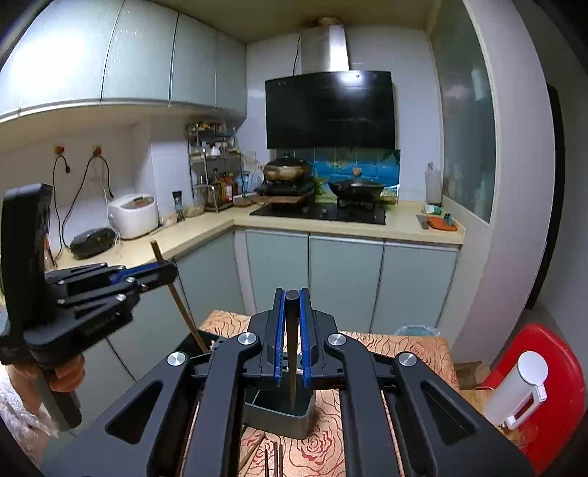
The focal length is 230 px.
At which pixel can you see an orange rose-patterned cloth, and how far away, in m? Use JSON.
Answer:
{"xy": [411, 345], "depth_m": 0.450}

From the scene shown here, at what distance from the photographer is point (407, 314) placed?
3.428 feet

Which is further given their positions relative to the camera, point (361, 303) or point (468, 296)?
point (361, 303)

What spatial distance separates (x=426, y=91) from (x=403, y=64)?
0.243m

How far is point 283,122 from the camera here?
1357 millimetres

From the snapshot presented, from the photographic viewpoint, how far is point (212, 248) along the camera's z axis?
110.1 cm

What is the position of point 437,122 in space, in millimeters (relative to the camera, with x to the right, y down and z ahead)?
(948, -771, 1094)

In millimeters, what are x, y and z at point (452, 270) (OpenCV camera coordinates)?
(770, 141, 877)

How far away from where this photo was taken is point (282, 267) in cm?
121.7

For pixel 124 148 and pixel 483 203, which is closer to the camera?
pixel 483 203

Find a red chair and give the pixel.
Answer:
(558,371)

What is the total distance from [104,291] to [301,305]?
13.5cm

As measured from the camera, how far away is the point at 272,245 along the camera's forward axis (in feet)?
3.902

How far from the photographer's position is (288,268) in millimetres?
1207

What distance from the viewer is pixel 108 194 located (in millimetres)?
1005

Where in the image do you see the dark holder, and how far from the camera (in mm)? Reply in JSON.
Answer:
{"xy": [279, 418], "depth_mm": 243}

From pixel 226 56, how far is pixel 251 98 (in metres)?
0.415

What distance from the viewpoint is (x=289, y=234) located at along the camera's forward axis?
3.715ft

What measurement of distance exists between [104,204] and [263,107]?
50.90 inches

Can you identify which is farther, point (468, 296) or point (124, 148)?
point (124, 148)

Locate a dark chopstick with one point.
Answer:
(291, 352)
